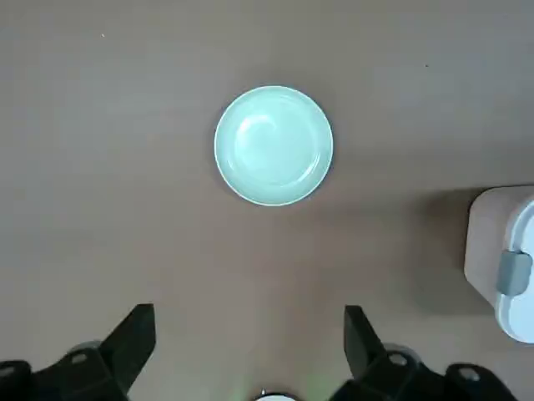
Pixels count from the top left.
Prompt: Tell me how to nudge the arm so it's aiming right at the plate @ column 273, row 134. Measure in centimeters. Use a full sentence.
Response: Getting the TCP in line with the plate @ column 273, row 134 takes 0.9 centimeters to the right and 12.0 centimeters up.

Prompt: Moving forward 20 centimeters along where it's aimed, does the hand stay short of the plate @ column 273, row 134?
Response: yes

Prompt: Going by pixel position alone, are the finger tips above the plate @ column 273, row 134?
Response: No.

